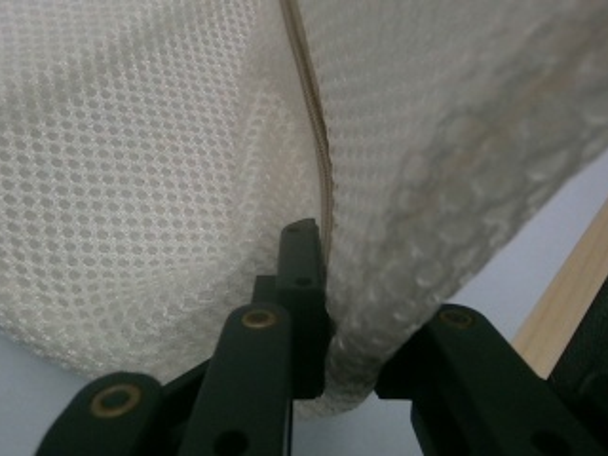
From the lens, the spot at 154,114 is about 144 millimeters away.
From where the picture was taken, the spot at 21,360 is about 95 millimeters away.
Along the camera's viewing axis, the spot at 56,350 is 95 millimeters out.
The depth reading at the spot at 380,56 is 76 millimeters.
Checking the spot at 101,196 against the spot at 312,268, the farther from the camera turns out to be the spot at 101,196.
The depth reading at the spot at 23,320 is 95 millimeters.
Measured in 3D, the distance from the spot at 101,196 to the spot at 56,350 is 52 millimeters.
